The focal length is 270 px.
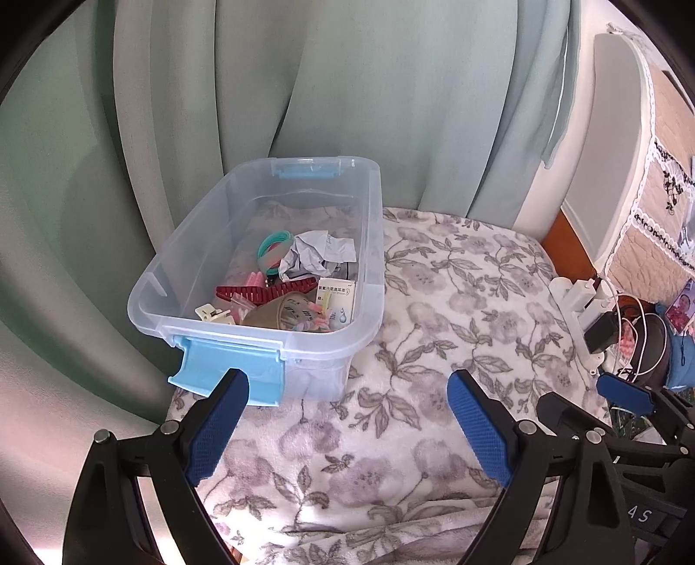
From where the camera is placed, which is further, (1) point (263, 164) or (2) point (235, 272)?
(2) point (235, 272)

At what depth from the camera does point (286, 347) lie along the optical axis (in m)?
0.15

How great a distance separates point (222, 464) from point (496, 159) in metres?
0.63

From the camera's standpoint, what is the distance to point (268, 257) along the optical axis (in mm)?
388

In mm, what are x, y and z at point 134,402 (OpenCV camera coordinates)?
(-263, 128, 234)

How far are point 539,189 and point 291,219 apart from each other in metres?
0.53

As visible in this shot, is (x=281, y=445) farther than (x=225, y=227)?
No

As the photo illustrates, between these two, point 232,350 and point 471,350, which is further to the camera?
point 471,350

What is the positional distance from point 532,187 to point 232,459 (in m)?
0.71

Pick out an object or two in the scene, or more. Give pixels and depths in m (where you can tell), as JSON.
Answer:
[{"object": "clear plastic bin", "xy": [375, 244]}, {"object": "brown tape roll", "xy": [272, 314], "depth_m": 0.247}, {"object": "floral blanket", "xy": [456, 304], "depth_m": 0.381}, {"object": "red comb", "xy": [269, 292]}, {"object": "white medicine box", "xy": [337, 300], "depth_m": 0.320}]

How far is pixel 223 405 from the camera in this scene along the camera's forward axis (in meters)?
0.09

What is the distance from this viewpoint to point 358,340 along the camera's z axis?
15.4cm

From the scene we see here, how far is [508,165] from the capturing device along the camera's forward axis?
0.39m

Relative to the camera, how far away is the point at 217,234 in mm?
304

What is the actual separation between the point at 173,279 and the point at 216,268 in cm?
8.6

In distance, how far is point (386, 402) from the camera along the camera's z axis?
0.940 ft

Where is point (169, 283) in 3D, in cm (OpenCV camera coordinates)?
(-17.1, -1.5, 21.7)

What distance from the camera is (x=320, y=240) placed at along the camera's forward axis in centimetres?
34.8
